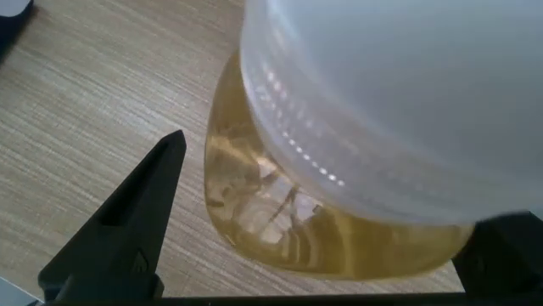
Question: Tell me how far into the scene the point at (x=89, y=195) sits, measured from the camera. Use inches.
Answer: 7.9 in, roughly.

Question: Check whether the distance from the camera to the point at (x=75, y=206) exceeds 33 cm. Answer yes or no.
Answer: no

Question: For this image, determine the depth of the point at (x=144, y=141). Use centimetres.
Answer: Roughly 21.4 cm from the viewpoint.

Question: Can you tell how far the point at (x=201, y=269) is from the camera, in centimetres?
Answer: That's 19.1 cm.

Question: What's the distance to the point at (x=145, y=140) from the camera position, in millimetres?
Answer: Somewhere near 215 mm.

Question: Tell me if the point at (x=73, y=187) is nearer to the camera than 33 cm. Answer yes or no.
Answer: yes

